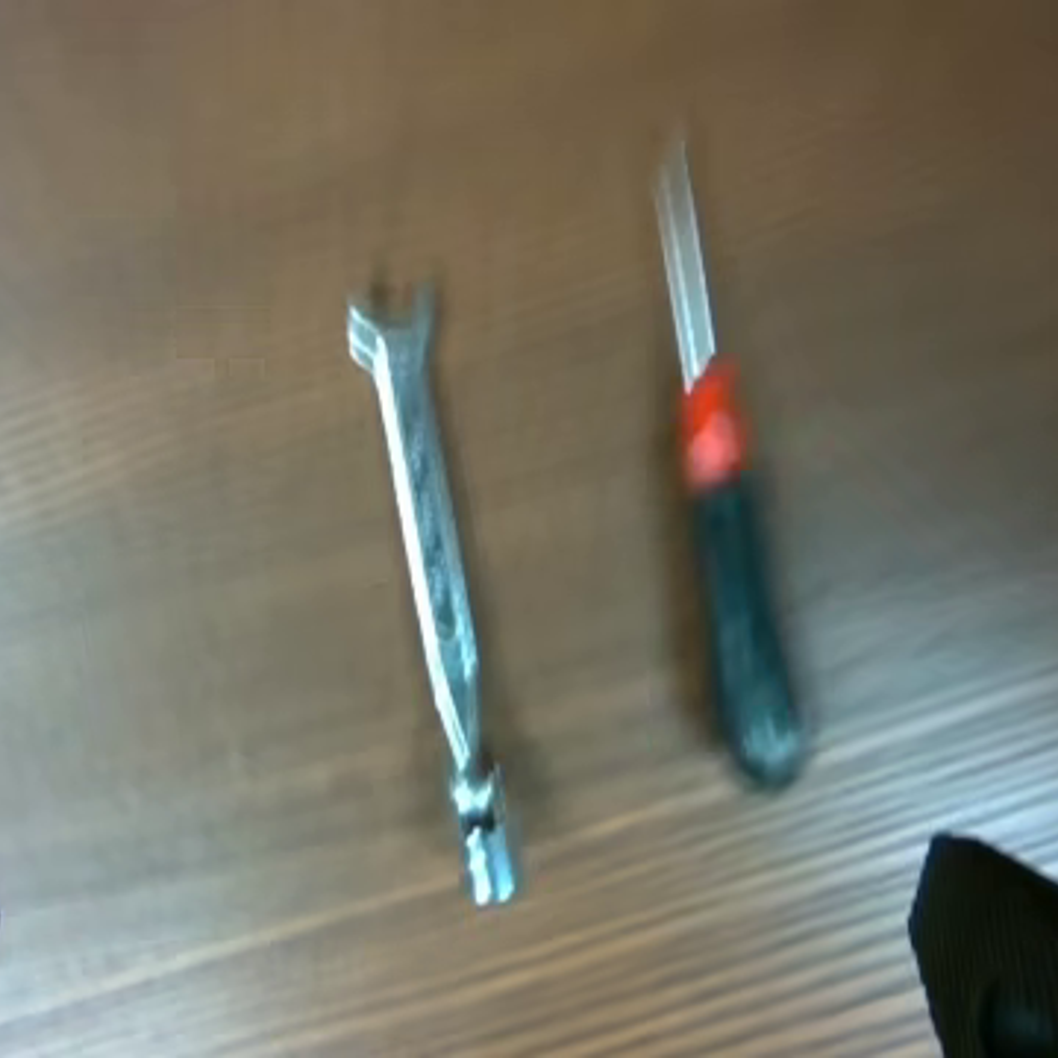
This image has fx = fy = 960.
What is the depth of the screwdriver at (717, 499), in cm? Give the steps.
Actual size ~ 14.1 cm
Opposite edges: (658, 188), (772, 788)
Apparent size = sqrt((772 - 658)**2 + (788 - 188)**2) = 611 px
Depth = focal length * actual size / apparent size = 960 * 14.1 / 611 = 22.2 cm
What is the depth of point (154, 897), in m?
0.24
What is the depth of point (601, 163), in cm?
20.7
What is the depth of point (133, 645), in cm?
22.6
